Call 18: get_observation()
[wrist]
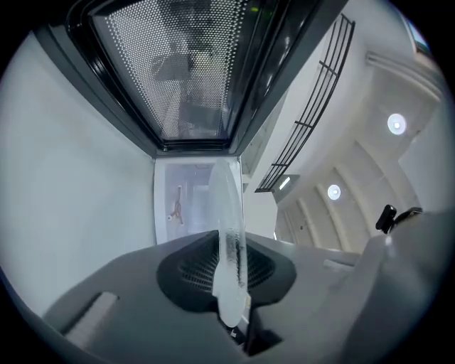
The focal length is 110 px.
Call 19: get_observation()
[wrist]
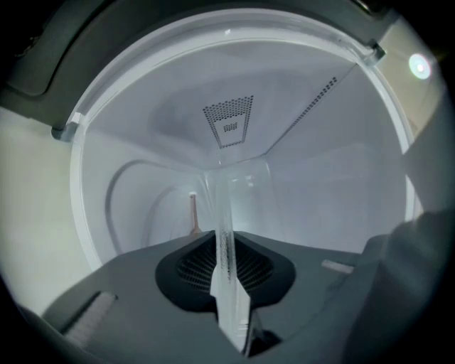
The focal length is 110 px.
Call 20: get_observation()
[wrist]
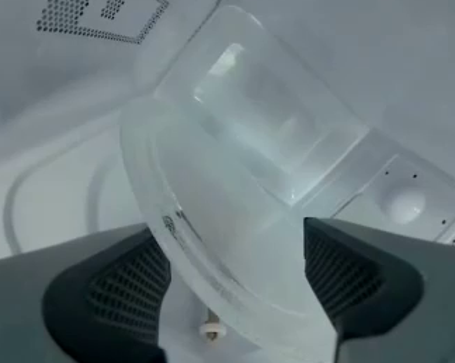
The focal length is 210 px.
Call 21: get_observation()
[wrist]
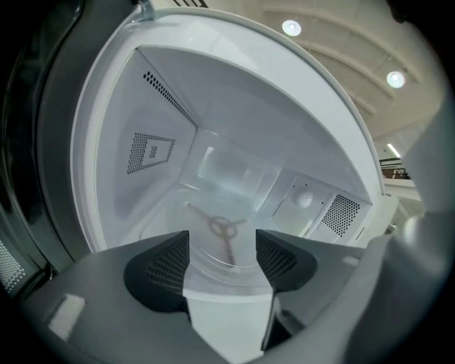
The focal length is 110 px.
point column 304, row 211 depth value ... 0.2 metres.
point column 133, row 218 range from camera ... 0.1 metres.
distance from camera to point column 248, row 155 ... 0.3 metres.
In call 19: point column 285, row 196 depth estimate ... 0.2 metres.
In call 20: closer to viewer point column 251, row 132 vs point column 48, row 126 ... Point column 48, row 126.
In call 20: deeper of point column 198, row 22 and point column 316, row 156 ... Point column 316, row 156.
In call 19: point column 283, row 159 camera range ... 0.2 metres.
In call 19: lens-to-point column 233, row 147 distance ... 0.2 metres.
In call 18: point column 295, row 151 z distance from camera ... 2.9 metres.
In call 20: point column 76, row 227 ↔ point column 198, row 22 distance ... 0.2 metres.
